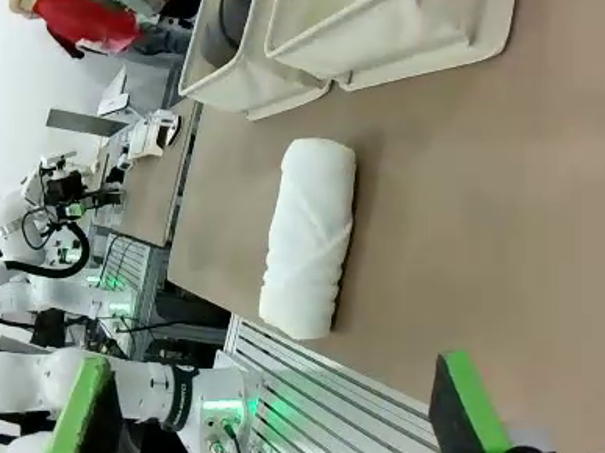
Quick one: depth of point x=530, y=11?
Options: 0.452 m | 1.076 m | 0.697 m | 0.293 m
0.452 m
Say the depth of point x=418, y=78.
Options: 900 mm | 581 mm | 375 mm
581 mm
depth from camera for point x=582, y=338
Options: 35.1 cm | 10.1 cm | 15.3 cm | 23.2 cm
35.1 cm
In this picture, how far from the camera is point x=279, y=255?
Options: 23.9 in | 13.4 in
23.9 in
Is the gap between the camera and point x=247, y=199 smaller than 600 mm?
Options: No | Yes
No
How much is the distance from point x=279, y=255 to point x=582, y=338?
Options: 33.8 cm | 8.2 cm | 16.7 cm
33.8 cm
